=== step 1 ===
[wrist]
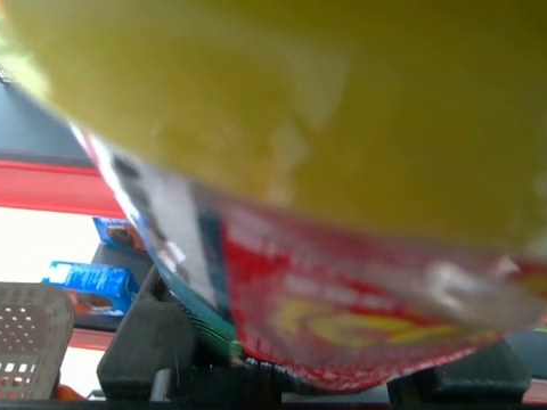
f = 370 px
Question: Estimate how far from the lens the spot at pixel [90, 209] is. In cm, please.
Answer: Roughly 27.6 cm

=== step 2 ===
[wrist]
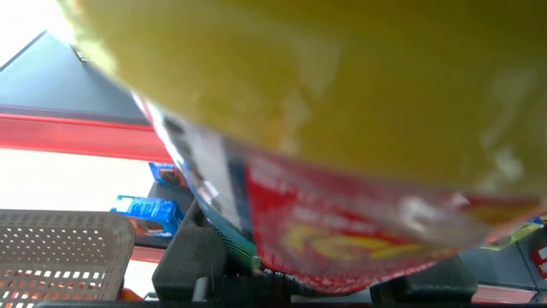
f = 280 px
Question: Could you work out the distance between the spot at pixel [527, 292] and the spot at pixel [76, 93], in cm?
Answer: Roughly 80.9 cm

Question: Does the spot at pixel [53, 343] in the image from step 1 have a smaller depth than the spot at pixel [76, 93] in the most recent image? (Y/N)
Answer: Y

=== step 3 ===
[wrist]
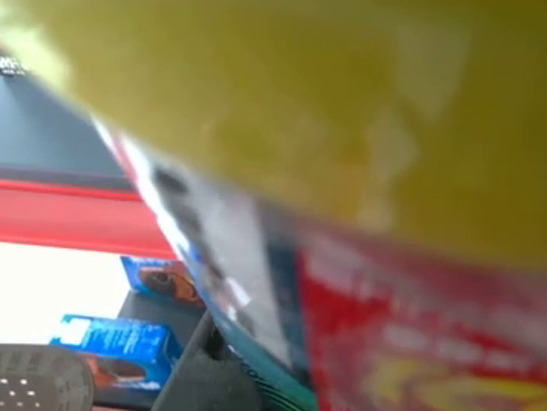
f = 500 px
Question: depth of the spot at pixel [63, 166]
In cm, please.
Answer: Roughly 30.4 cm

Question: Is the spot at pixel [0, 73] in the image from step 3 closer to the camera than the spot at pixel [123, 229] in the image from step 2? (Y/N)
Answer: N

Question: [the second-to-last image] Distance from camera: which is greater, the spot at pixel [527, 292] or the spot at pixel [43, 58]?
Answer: The spot at pixel [527, 292]

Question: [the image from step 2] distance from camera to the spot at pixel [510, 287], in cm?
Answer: Roughly 53.8 cm

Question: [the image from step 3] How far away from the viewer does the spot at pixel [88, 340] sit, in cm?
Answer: Roughly 54.6 cm

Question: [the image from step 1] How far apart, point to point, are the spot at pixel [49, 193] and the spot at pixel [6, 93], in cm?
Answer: Roughly 11.6 cm

